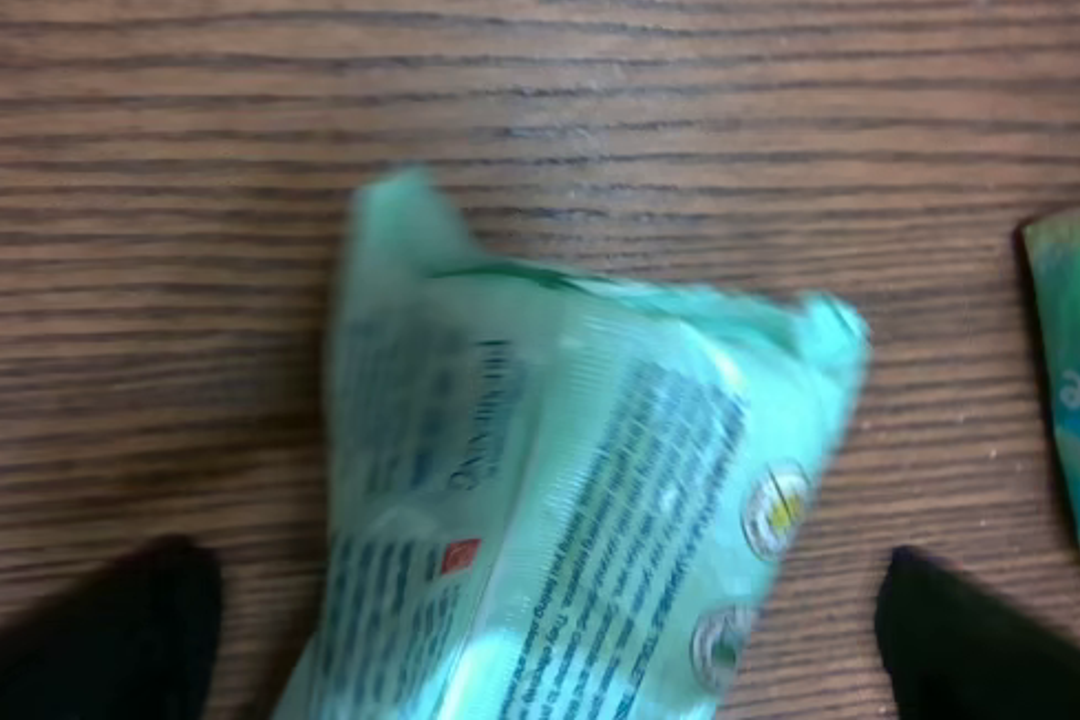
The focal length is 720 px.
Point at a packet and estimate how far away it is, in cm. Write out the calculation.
Position in the image: (586, 420)
Edge pixels: (332, 442), (798, 520)
Apparent size = sqrt((798 - 332)**2 + (520 - 442)**2) = 472 px
Actual size ~ 6.8 cm
Distance = focal length * actual size / apparent size = 720 * 6.8 / 472 = 10.4 cm
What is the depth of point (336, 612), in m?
0.101
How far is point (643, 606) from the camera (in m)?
0.101
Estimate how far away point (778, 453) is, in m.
0.100
